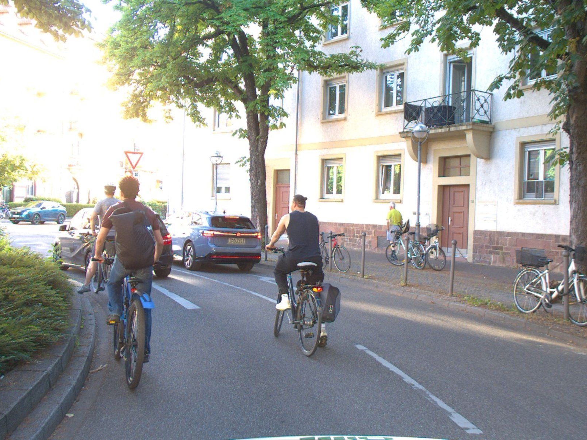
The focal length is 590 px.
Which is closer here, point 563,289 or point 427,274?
point 563,289

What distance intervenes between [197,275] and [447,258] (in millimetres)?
6585

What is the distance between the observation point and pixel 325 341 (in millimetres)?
6470

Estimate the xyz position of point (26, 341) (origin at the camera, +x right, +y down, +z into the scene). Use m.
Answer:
(-2.16, 0.94, 4.87)

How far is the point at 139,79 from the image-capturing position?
73.5 ft

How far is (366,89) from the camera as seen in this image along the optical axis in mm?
22129

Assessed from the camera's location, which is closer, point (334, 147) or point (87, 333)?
point (87, 333)

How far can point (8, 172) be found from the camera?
159 ft

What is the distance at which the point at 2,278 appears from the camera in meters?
6.11

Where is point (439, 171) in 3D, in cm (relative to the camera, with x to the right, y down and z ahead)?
(478, -151, 1924)

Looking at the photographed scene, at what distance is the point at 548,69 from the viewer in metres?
11.4

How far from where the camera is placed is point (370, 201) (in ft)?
71.8

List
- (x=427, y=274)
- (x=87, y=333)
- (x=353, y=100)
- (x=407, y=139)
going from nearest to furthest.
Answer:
(x=87, y=333)
(x=427, y=274)
(x=407, y=139)
(x=353, y=100)

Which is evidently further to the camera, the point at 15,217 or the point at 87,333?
the point at 15,217

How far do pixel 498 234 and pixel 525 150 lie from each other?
2.41 metres

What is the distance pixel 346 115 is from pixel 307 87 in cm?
263

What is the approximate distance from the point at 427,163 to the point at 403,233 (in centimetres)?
396

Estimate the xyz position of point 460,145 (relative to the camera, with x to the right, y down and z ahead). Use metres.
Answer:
(5.26, -2.26, 18.49)

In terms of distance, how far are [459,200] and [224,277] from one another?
8.62 metres

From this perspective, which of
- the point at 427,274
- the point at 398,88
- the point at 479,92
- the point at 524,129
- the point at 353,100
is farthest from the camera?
the point at 353,100

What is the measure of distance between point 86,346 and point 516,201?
13.3 m

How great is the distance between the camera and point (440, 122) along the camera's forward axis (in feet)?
59.6

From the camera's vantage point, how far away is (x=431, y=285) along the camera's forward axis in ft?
41.5
